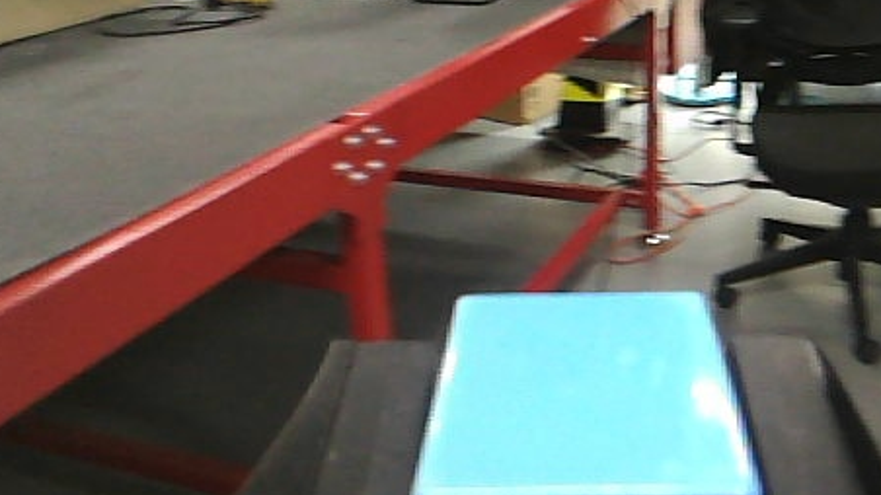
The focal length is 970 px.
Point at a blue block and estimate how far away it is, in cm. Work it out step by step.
Position in the image: (589, 486)
Edges: (418, 469), (753, 469)
Size in pixels = 753 - 418 = 335 px
True size ~ 2.9 cm
Depth = focal length * true size / size in pixels = 970 * 2.9 / 335 = 8.4 cm
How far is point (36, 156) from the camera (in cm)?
115.8
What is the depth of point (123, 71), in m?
1.564
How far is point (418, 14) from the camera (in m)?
1.899
